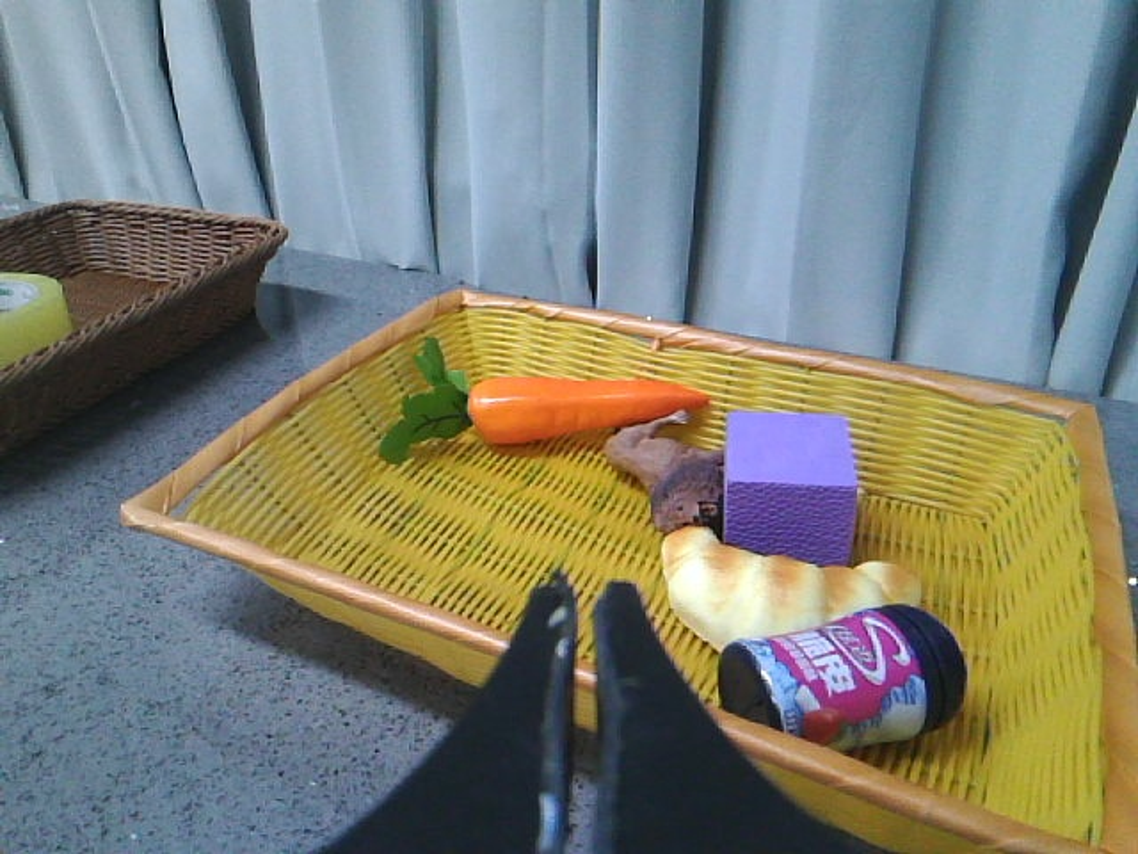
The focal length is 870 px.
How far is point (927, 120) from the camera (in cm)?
59.6
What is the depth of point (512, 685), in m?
0.086
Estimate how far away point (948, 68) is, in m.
0.577
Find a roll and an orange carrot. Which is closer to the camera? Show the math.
Roll: at (32, 306), depth ≈ 56.8 cm
Orange carrot: at (516, 410), depth ≈ 50.7 cm
Depths: 50.7 < 56.8
Closer: orange carrot
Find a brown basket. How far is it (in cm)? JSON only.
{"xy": [116, 257], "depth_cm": 75.6}
